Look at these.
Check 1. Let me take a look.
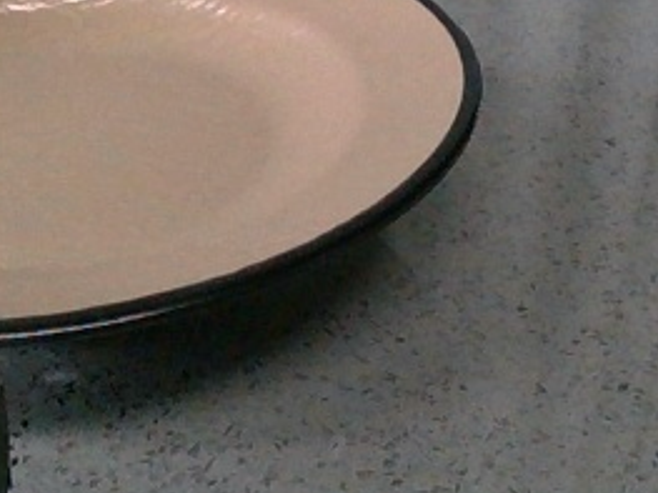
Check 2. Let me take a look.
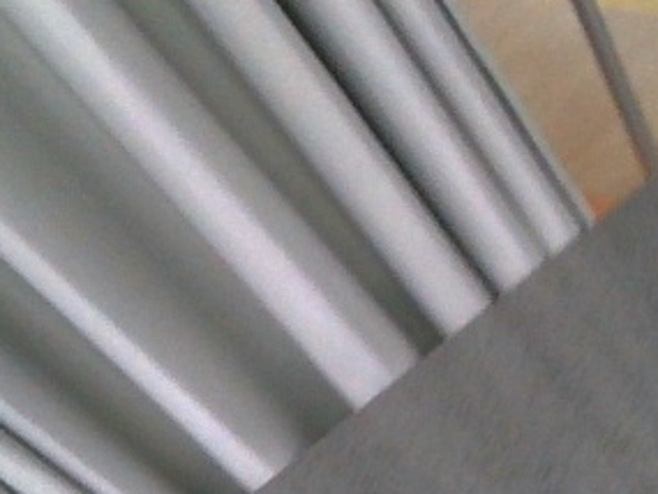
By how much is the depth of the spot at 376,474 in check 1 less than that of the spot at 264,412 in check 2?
15.0 inches.
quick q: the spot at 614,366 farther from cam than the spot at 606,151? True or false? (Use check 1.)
False.
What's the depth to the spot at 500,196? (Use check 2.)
23.3 inches.
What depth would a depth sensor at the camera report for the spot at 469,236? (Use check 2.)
23.4 inches.
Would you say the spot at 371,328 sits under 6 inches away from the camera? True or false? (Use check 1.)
False.
